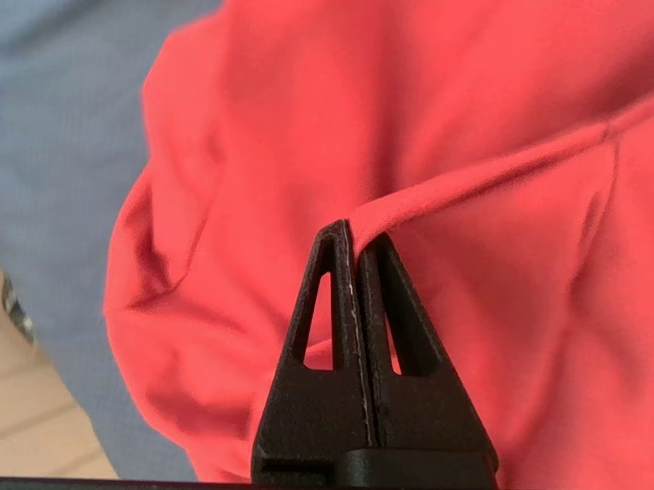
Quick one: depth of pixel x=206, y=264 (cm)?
18.5 cm
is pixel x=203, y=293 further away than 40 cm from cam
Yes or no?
No
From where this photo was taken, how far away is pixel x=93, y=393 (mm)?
308 mm
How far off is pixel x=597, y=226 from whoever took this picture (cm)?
13.4 cm
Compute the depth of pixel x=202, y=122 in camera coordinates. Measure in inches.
6.9 in
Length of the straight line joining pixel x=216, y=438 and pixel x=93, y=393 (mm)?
174 mm
